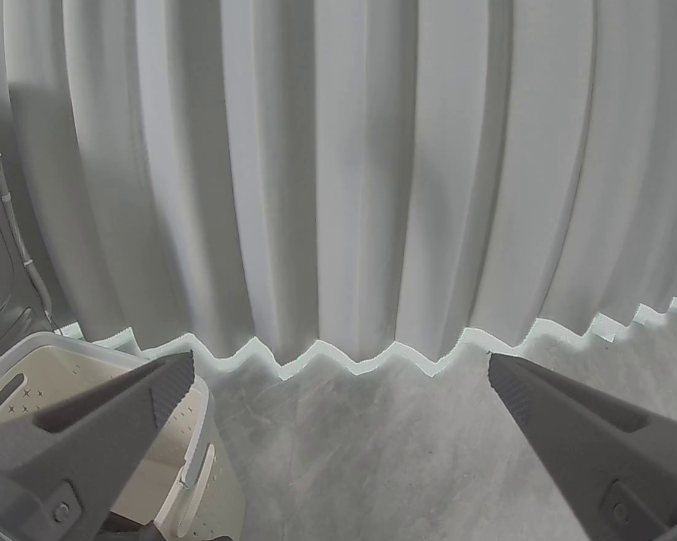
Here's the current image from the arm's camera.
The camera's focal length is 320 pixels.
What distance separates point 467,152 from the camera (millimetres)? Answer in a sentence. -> In this image, the depth of point 467,152 is roughly 563mm.
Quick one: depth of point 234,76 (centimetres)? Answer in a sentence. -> Seen from the camera, point 234,76 lies at a depth of 52.0cm.
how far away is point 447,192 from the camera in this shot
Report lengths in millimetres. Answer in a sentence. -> Along the camera's viewing axis, point 447,192 is 626mm out.
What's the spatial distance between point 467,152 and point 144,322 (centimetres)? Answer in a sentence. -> The distance of point 467,152 from point 144,322 is about 91.4cm.
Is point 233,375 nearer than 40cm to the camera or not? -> No.
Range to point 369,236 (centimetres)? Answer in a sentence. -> Point 369,236 sits 66.4cm from the camera.
